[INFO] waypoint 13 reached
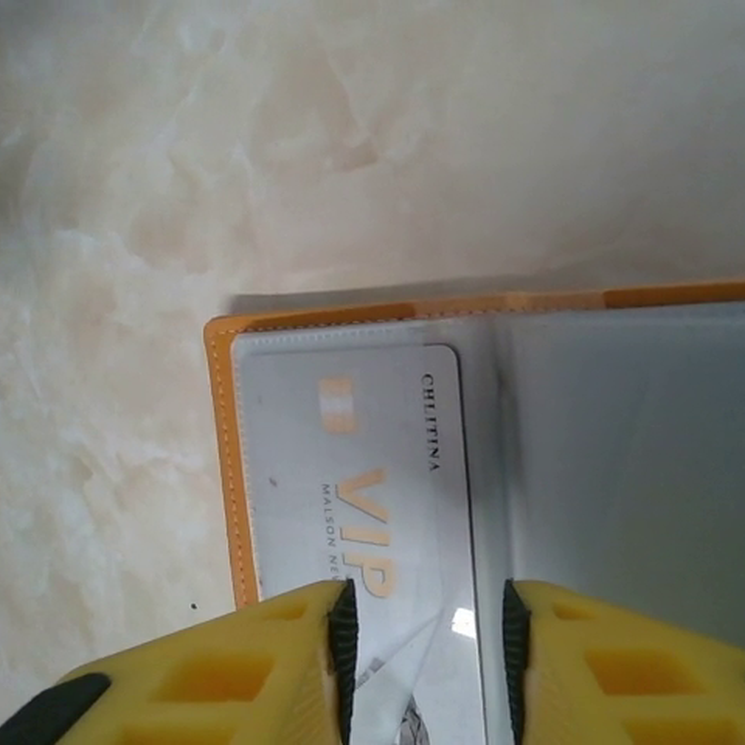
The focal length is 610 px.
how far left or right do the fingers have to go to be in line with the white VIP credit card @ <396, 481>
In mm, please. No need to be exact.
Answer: 6 mm to the left.
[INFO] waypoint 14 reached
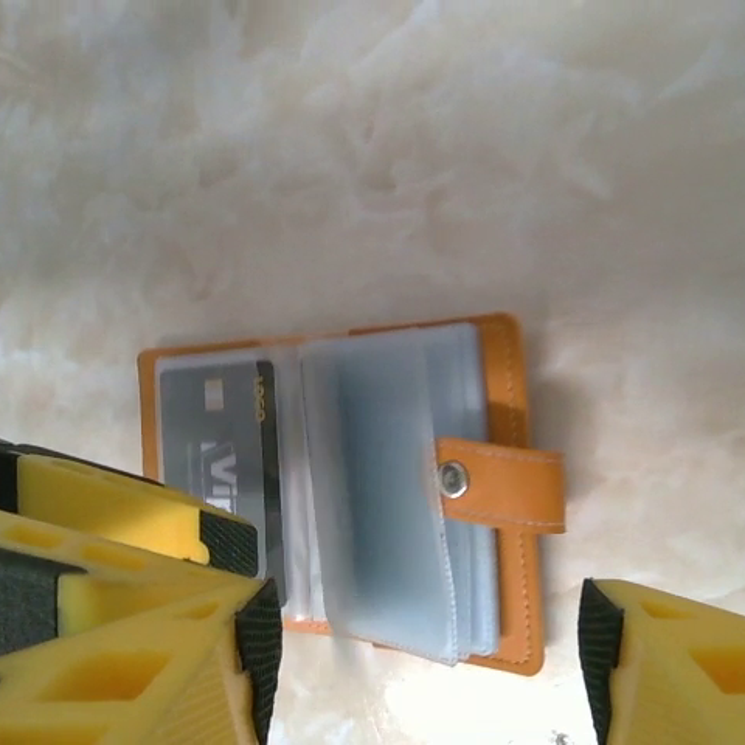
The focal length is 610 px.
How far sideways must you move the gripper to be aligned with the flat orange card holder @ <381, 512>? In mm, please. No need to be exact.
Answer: 14 mm to the left.
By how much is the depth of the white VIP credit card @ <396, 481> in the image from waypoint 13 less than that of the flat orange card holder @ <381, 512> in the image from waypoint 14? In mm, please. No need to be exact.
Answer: 70 mm.
